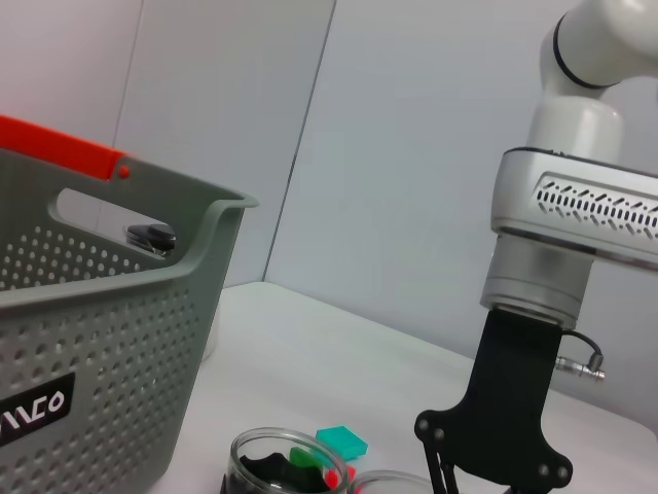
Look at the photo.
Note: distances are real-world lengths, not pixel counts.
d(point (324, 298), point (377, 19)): 42.6 centimeters
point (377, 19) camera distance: 92.0 centimeters
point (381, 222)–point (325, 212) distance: 9.1 centimeters
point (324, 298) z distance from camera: 98.0 centimeters
